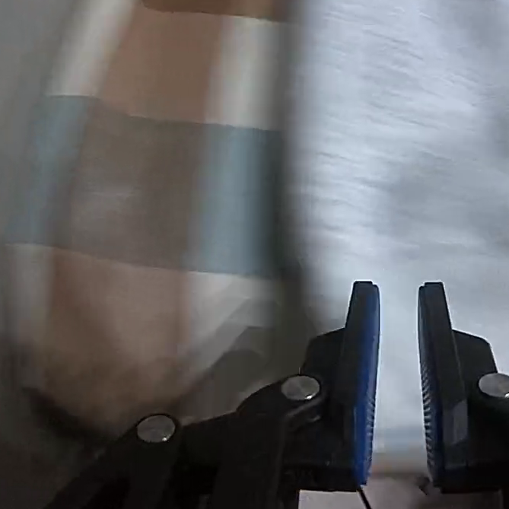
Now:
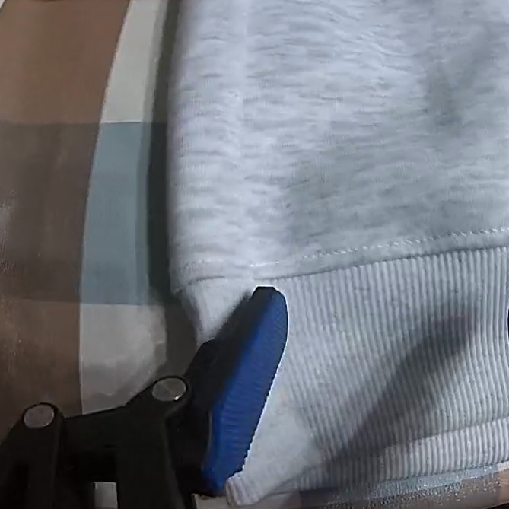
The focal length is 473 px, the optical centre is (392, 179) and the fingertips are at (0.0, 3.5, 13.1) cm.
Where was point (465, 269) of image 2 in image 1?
out of view
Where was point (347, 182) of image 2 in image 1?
[430, 191]
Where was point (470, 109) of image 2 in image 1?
out of view
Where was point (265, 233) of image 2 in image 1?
[369, 224]
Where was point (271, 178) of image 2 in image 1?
[373, 181]
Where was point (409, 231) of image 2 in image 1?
[478, 234]
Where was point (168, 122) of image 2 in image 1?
[281, 128]
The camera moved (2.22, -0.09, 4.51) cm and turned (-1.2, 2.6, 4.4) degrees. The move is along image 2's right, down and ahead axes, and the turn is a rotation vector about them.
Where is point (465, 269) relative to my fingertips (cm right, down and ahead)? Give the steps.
In image 1: out of view, so can't triangulate
Depth: about 14.7 cm
Right of the camera = (x - centre x) * depth / focal length = (465 - 392) * 14.7 / 473 = 2.3 cm
Down from the camera = (y - centre y) * depth / focal length = (269 - 179) * 14.7 / 473 = 2.8 cm
From the fingertips = (right, down, depth) - fingertips = (2.3, 2.8, 14.7) - (0.0, 3.5, 13.1) = (2.3, -0.7, 1.6) cm
Between the fingers? no
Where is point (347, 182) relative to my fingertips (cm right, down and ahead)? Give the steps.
In image 1: (430, 191)
Lens distortion: small
With the camera's turn undone = (430, 191) rotated by (1.2, -2.6, -4.4) degrees = (409, 179)
Parallax in x = 409 - 347 = 62 px
Pixels from centre = 409 - 392 = 17 px
Depth = (focal length * move right - pixels from centre * move ahead) / parallax = (473 * 2.22 - 17 * 4.51) / 62 = (1050.06 - 76.67) / 62 = 973.39 / 62 = 15.7 cm
Right of the camera = (x - centre x) * depth / focal length = (347 - 392) * 15.7 / 473 = -1.5 cm
Down from the camera = (y - centre y) * depth / focal length = (182 - 179) * 15.7 / 473 = 0.1 cm
From the fingertips = (right, down, depth) - fingertips = (-1.5, 0.1, 15.7) - (0.0, 3.5, 13.1) = (-1.5, -3.4, 2.6) cm
Between the fingers? no
